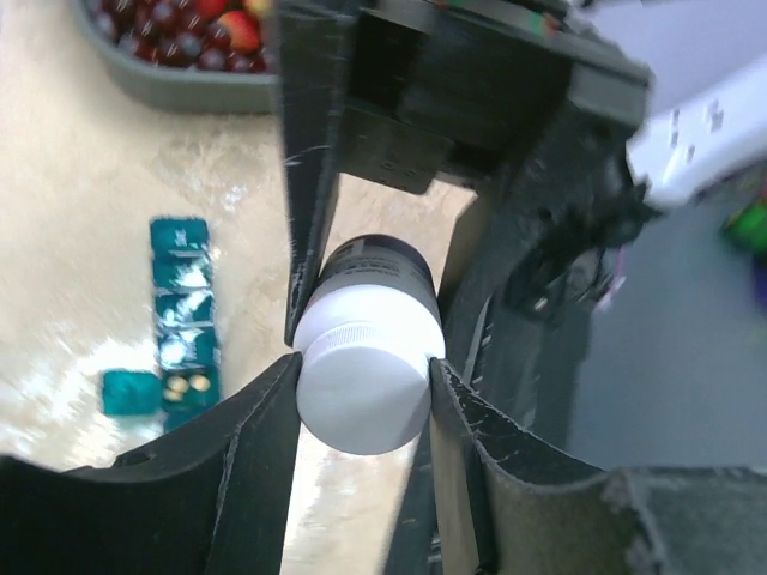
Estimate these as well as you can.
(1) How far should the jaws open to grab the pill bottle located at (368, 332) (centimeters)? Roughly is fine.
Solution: About 5 cm.
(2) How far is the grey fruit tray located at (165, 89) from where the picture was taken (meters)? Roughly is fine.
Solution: 0.36 m or so.
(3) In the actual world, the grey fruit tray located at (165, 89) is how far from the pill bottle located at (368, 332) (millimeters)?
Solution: 328 mm
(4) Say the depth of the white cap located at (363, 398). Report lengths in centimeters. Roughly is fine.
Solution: Maybe 13 cm.
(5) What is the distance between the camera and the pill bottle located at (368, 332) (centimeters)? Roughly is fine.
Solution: I'd estimate 13 cm.
